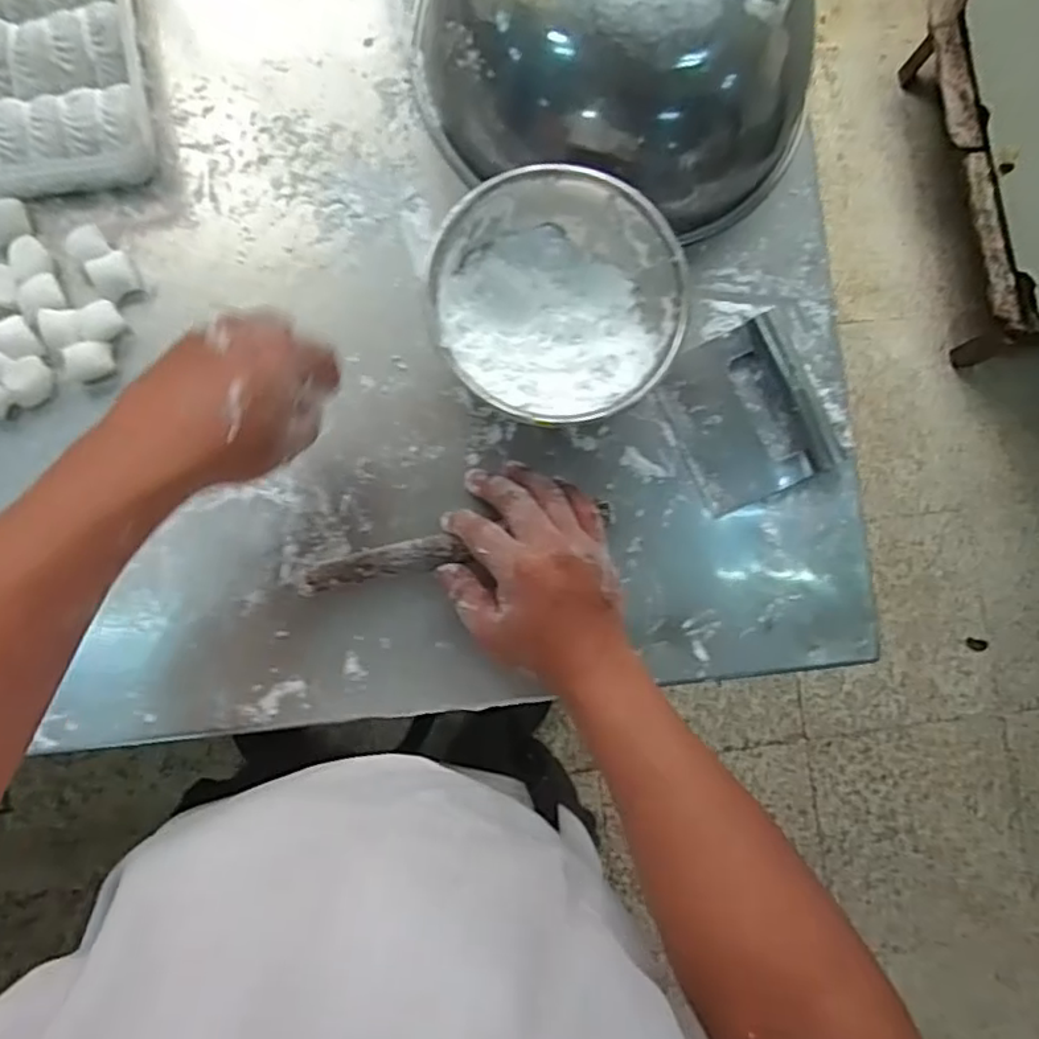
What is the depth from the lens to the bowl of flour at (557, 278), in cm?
52.9
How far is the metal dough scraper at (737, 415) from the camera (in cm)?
56.8
